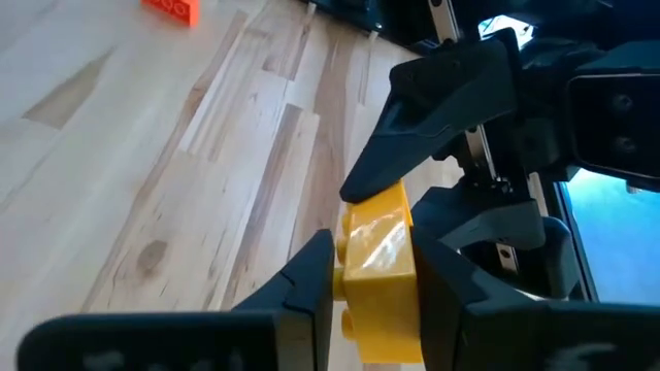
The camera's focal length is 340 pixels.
1. Not the pixel distance, the real one: how far is the surface at (387,300) from the surface at (319,184) (m)? Digits only.
0.281
2. What's the distance from my viewpoint to the surface at (525,113) (m)? Digits only.
0.146
3. At what distance from the camera does the surface at (256,155) appear (m)? Digits only.
0.355
4. Depth reading at the surface at (387,300) (m)? Digits only.
0.086
5. From the camera's point of view, which is nearer: the surface at (332,95) or the surface at (32,147)?
surface at (32,147)
6. Is it the case that the surface at (76,193) lies farther from the camera than the surface at (319,184)? Yes or no?
No
